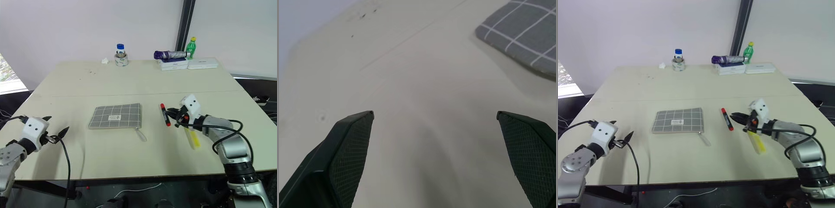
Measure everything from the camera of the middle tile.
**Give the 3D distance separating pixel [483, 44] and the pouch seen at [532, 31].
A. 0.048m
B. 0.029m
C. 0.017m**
A

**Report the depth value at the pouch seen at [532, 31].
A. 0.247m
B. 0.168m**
B

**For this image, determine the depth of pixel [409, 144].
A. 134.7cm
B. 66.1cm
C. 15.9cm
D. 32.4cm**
C

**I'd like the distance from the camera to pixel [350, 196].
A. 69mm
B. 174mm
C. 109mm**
A

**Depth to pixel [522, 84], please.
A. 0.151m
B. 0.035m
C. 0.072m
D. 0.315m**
A

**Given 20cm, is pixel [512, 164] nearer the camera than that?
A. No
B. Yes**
B

